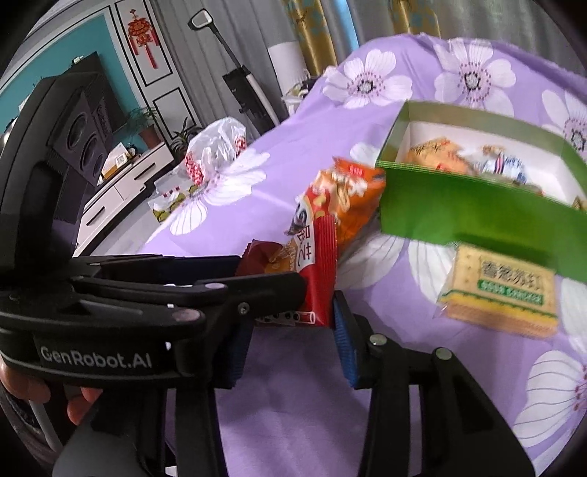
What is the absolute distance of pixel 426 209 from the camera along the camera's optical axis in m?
0.14

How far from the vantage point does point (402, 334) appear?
0.12m

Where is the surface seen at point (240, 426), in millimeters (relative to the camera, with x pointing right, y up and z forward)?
(-33, -115, 100)

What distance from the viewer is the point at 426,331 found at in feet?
0.39

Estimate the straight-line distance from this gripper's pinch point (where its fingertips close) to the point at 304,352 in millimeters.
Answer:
36

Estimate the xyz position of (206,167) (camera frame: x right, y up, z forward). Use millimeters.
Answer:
(-292, 236, 676)

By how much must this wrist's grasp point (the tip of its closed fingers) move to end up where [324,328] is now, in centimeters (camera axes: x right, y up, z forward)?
(1.9, -2.3, 1.1)

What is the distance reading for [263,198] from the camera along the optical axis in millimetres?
270

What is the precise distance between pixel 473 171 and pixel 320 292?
0.21 metres

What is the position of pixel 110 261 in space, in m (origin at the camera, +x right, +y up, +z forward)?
(-0.105, -0.012, 0.096)

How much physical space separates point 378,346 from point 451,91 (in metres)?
0.56

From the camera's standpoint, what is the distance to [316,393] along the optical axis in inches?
4.31

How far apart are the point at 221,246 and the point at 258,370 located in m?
0.14

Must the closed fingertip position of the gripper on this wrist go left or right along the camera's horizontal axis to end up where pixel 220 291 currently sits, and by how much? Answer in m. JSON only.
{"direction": "left", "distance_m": 0.025}

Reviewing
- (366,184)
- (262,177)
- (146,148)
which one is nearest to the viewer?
(366,184)

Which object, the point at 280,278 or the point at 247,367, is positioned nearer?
the point at 280,278

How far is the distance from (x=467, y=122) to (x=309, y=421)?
36.2cm

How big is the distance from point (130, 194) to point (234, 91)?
1238mm

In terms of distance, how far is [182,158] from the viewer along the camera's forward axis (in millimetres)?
1833

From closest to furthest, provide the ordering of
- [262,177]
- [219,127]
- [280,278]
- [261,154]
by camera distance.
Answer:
[280,278] → [262,177] → [261,154] → [219,127]

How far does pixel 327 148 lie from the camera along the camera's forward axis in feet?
1.04

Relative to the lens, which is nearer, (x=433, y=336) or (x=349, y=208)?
(x=433, y=336)

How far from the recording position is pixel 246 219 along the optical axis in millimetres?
251

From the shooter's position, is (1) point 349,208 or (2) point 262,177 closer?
(1) point 349,208

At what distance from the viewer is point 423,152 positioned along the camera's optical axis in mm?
210

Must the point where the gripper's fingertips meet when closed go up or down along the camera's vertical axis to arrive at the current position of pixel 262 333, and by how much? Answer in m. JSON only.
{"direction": "down", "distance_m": 0.030}
